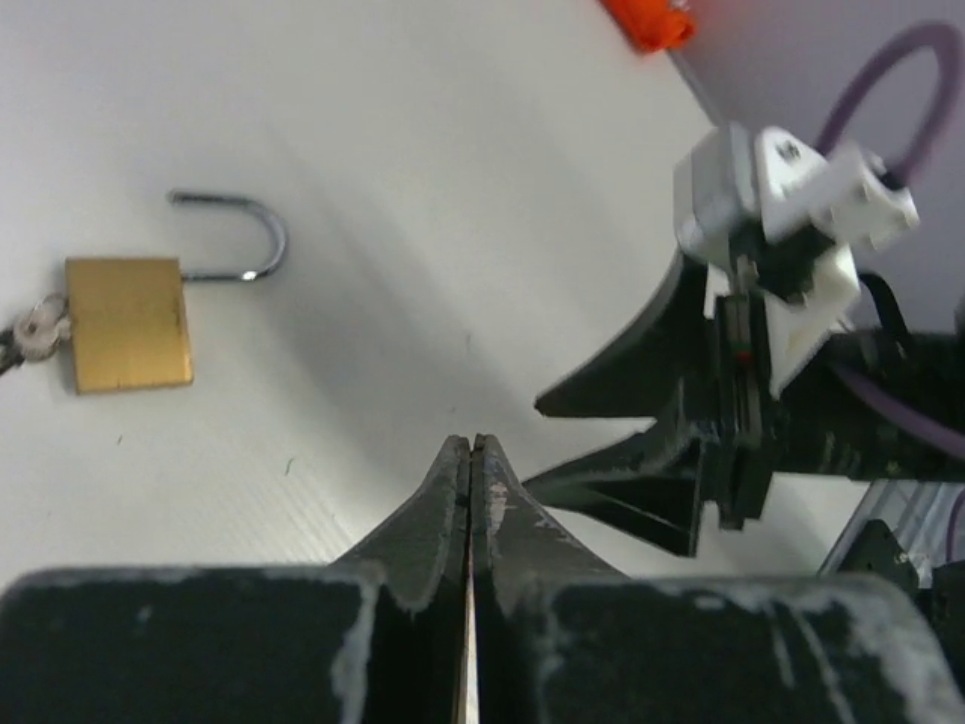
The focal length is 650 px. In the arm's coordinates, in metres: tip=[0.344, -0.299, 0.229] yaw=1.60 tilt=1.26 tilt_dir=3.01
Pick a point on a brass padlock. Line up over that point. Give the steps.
Brass padlock: pixel (130, 338)
Going straight down, the gripper lands at: (284, 530)
Offset right in the picture ~ -0.085 m
Offset up in the picture ~ 0.085 m
Picture right, in the arm's axes = (cos(yaw), sin(yaw)) = (cos(1.60), sin(1.60)) = (-0.029, 1.000)
Picture up, in the arm's axes = (-sin(yaw), cos(yaw)) = (-1.000, -0.029)
Move = offset right * picture right + offset up * picture up = -0.085 * (-0.029, 1.000) + 0.085 * (-1.000, -0.029) = (-0.083, -0.087) m
Goal = tip + move = (0.344, -0.299) + (-0.083, -0.087) = (0.261, -0.386) m
Length of the move = sqrt((-0.083)**2 + (-0.087)**2) = 0.120 m
Lined up to begin with (within 0.02 m)? 0.120 >= 0.02, so no
